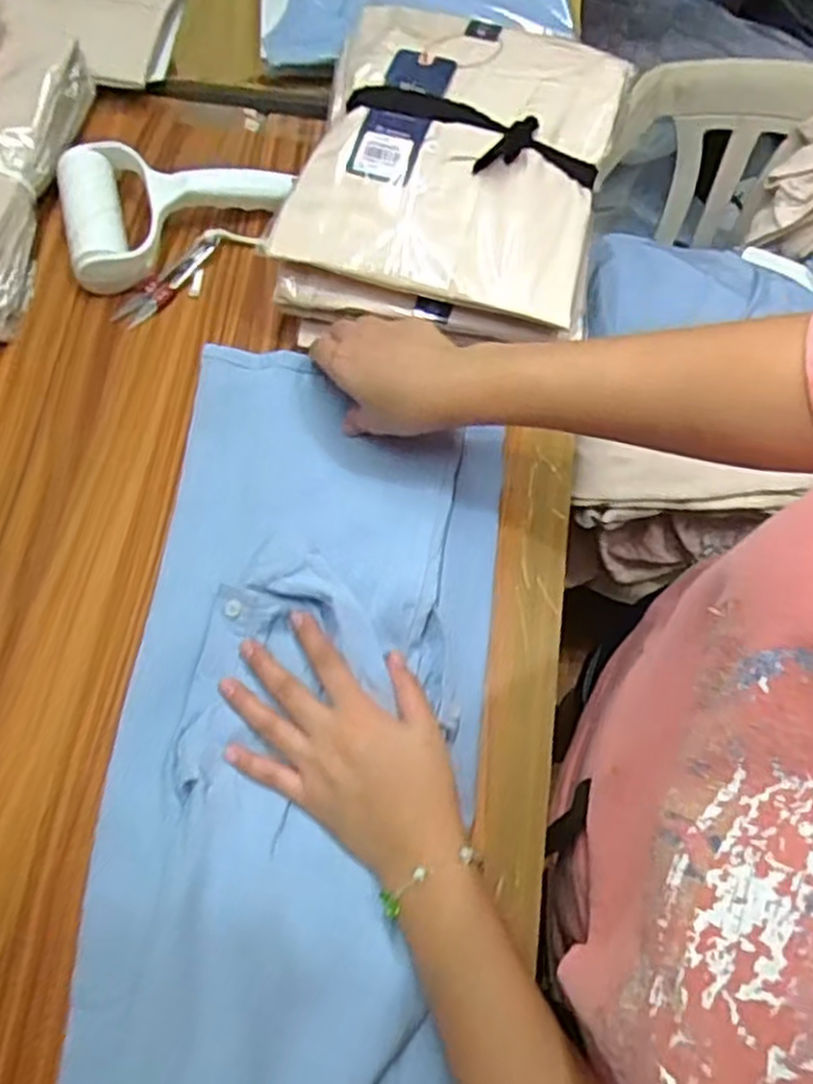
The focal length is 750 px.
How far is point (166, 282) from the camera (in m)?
0.562
